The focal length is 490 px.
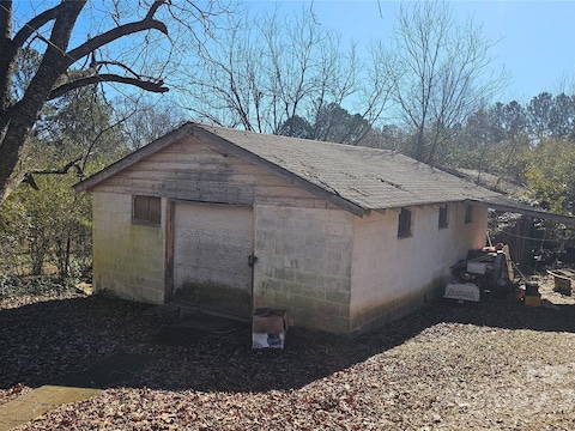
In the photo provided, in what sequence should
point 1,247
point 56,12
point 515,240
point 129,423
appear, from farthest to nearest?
point 515,240
point 1,247
point 56,12
point 129,423

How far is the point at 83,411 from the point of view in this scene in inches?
226

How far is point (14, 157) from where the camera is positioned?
10.4m

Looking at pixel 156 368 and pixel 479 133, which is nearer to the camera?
pixel 156 368

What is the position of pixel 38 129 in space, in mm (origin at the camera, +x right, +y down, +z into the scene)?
(-12622, -4349, 24541)

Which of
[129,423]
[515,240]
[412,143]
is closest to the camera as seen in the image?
[129,423]

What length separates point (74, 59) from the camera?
1050 cm

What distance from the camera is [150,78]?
11.5 meters

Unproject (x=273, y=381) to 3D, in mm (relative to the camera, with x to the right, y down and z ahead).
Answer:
(-196, 2317, 6888)

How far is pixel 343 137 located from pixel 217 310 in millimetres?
21305

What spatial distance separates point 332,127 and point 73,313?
2264cm

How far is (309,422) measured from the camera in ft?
18.0

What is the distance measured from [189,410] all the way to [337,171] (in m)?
6.20

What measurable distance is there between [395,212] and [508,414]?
16.7 ft

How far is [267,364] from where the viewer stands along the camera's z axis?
754 cm

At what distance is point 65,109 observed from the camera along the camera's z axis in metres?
23.0

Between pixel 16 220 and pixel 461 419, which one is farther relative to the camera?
pixel 16 220

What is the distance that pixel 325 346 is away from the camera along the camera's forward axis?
8448 millimetres

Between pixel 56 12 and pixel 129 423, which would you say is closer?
pixel 129 423

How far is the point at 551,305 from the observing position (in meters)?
12.0

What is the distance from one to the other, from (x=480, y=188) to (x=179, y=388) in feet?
45.3

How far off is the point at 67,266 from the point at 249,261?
8441 mm

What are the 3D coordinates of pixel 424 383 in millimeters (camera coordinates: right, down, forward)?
(1869, 2300, 6826)
